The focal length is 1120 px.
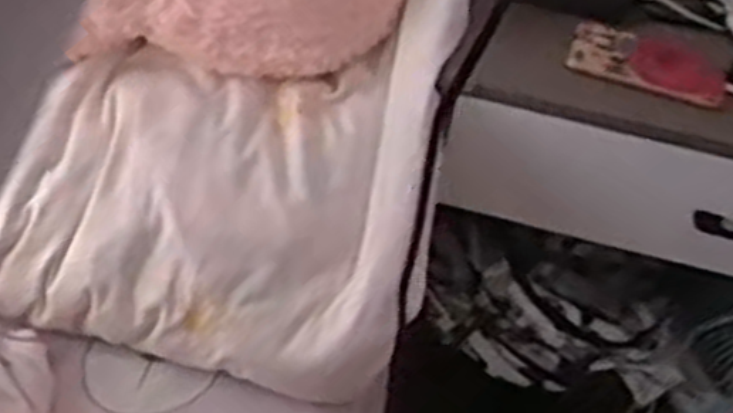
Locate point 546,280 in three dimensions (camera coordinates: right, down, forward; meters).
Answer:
(0.230, 0.094, 1.465)

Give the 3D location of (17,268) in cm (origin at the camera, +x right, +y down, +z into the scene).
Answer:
(-36.9, 6.7, 117.3)

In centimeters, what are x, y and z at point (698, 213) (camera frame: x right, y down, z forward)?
(36.5, 0.7, 126.9)

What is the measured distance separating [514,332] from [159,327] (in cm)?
48.3

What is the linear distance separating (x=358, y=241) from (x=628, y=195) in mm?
306

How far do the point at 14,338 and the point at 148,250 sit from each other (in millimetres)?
191

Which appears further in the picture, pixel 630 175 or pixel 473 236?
pixel 473 236

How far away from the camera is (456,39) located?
1256 millimetres

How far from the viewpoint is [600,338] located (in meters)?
1.46

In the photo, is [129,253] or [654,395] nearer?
[129,253]

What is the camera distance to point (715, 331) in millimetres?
1518

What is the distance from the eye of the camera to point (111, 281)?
1.16 m

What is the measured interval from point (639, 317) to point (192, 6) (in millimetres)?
732

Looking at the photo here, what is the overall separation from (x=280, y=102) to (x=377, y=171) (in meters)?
0.14

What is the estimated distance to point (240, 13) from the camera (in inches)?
46.43

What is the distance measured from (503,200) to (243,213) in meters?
0.32

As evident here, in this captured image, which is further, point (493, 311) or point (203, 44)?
point (493, 311)

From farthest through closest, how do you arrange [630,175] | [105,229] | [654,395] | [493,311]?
[654,395], [493,311], [630,175], [105,229]

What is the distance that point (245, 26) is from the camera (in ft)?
3.90

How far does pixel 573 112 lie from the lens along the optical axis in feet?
3.95

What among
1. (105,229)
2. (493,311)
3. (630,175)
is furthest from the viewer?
(493,311)

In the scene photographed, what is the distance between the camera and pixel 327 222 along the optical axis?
1.21 m

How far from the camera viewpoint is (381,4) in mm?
1236
